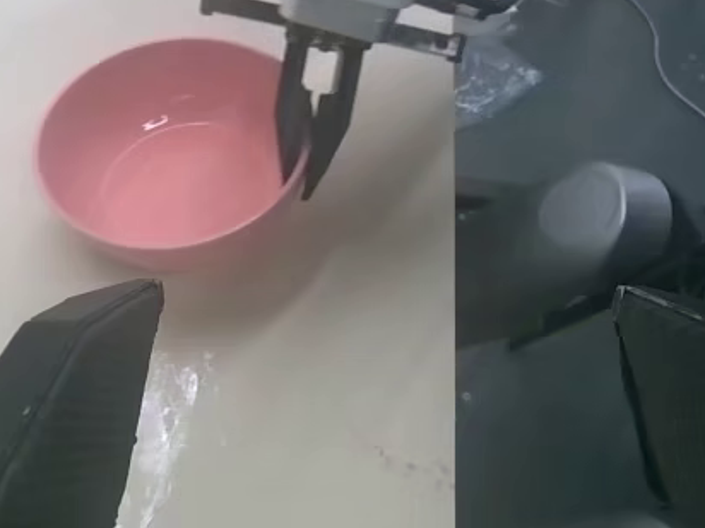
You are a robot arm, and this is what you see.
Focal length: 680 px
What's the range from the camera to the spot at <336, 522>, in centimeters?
The camera is 27.9 cm from the spot at <336, 522>.

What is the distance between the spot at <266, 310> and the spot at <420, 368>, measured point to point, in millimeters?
Looks like 77 mm.

